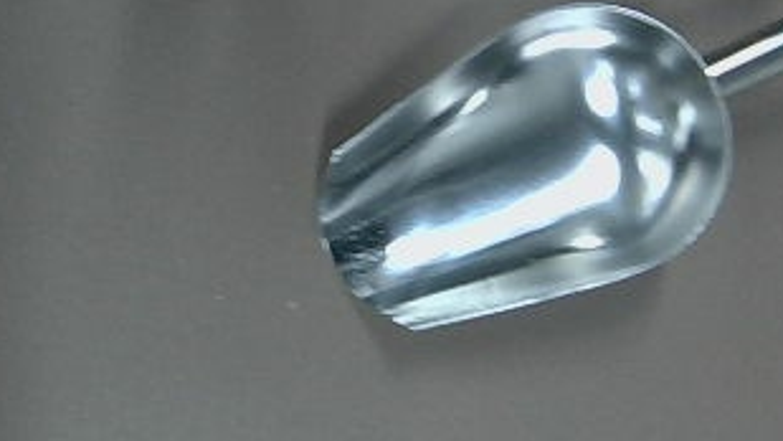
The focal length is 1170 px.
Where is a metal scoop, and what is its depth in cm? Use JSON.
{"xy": [553, 166], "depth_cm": 42.3}
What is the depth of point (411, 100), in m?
0.42
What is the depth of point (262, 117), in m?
0.44
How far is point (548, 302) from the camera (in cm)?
44.1
